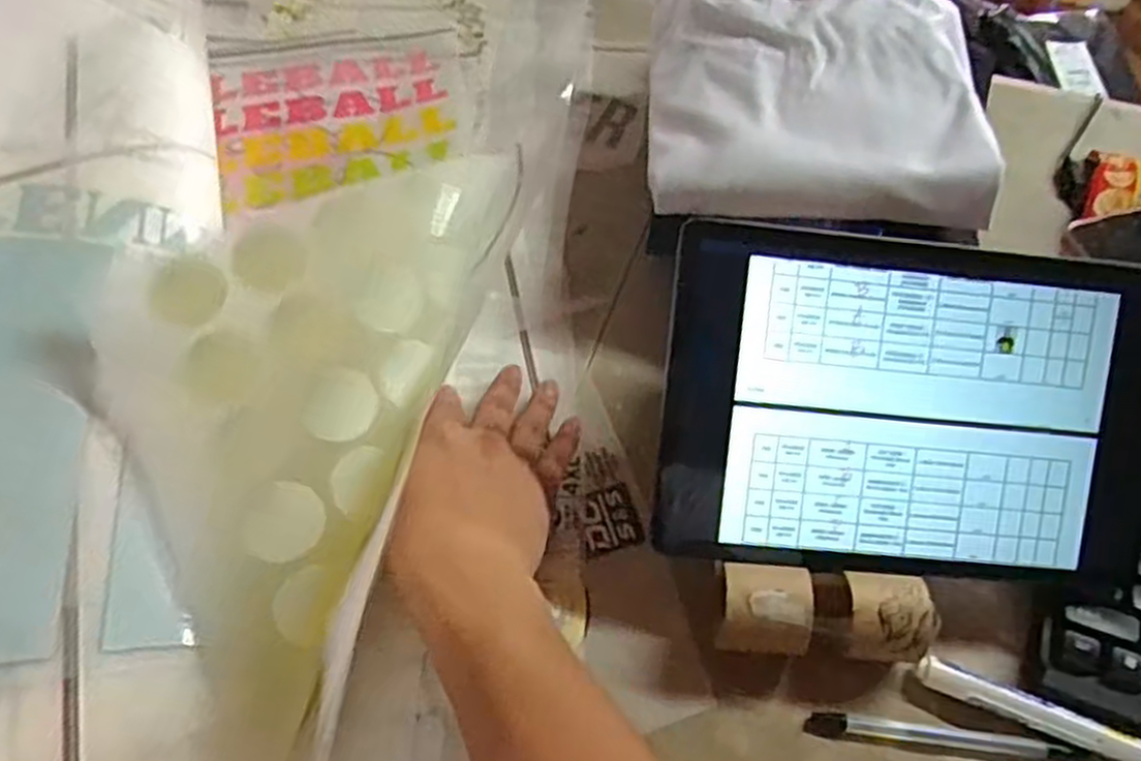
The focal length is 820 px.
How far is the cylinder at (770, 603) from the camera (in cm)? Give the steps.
Edge pixels: (723, 610), (814, 610)
Actual size ≈ 4.4 cm
Apparent size = 814 - 723 = 91 px
Depth = focal length × actual size / apparent size = 820 × 4.4 / 91 = 39.6 cm
